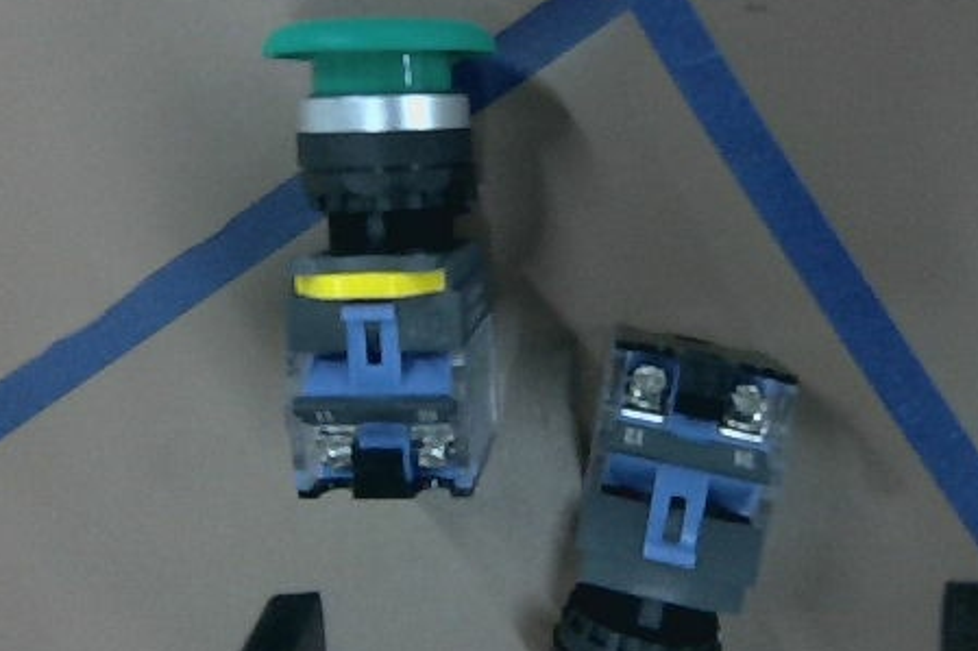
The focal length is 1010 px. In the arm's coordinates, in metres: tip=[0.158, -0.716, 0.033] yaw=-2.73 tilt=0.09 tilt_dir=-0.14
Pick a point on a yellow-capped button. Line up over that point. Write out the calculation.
Yellow-capped button: pixel (665, 575)
Going straight down, the gripper lands at: (624, 601)
Gap right in the image ≈ 0.007 m
Gap up in the image ≈ 0.006 m
Image right, in the arm's axes = (cos(yaw), sin(yaw)) = (cos(-2.73), sin(-2.73)) = (-0.916, -0.400)
Image up, in the arm's axes = (-sin(yaw), cos(yaw)) = (0.400, -0.916)
Move = gap right × image right + gap up × image up = 0.007 × (-0.916, -0.400) + 0.006 × (0.400, -0.916) = (-0.004, -0.008) m
Target = tip + move = (0.158, -0.716) + (-0.004, -0.008) = (0.154, -0.724) m
Distance to move = √((-0.004)² + (-0.008)²) = 0.009 m
Lined up already (within 0.02 m)? 0.009 < 0.02, so yes
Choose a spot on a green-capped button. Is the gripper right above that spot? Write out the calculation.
Green-capped button: pixel (384, 288)
Going straight down, the gripper lands at: (624, 601)
Gap right in the image ≈ -0.036 m
Gap up in the image ≈ 0.053 m
Image right, in the arm's axes = (cos(yaw), sin(yaw)) = (cos(-2.73), sin(-2.73)) = (-0.916, -0.400)
Image up, in the arm's axes = (-sin(yaw), cos(yaw)) = (0.400, -0.916)
Move = gap right × image right + gap up × image up = -0.036 × (-0.916, -0.400) + 0.053 × (0.400, -0.916) = (0.054, -0.034) m
Target = tip + move = (0.158, -0.716) + (0.054, -0.034) = (0.212, -0.750) m
Distance to move = √(0.054² + (-0.034)²) = 0.064 m
Lined up (within 0.02 m)? 0.064 ≥ 0.02, so no
